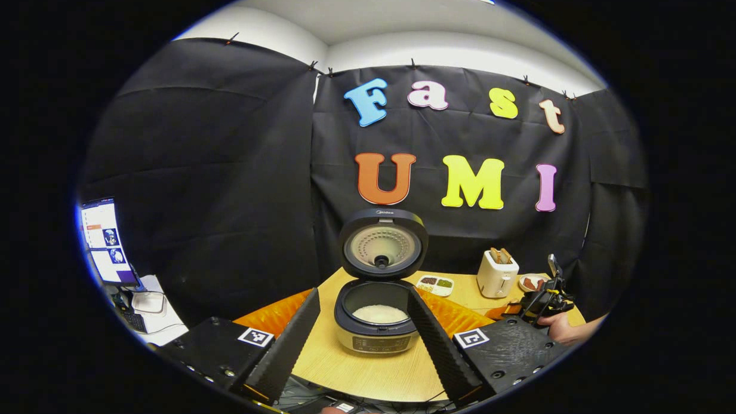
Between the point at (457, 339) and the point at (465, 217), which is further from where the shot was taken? the point at (465, 217)
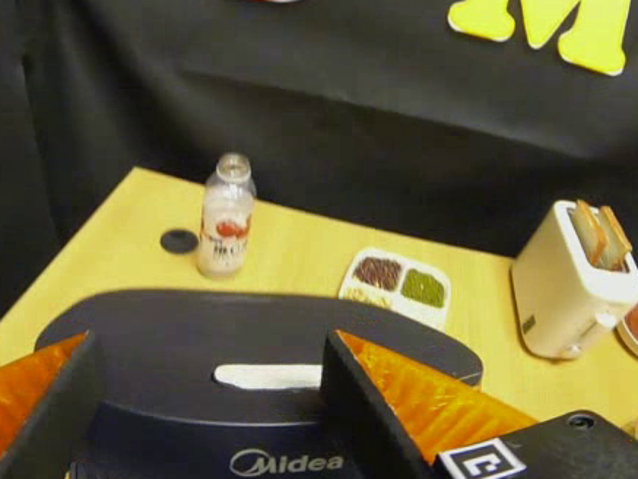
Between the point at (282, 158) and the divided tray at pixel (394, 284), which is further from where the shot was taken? the point at (282, 158)
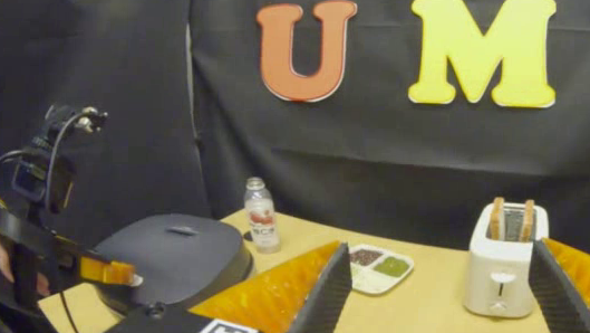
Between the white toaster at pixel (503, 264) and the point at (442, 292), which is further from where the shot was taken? the point at (442, 292)
